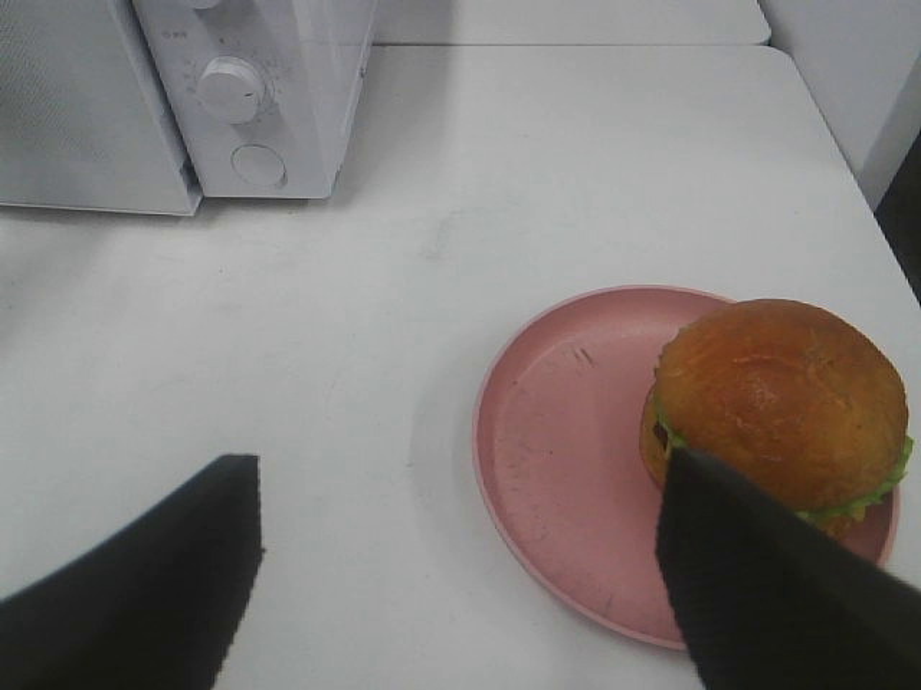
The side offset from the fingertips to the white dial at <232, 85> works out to 13.0 cm left.
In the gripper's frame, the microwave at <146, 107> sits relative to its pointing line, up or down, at 3.2 cm up.
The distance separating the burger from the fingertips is 20.9 cm.
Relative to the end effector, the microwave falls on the left.
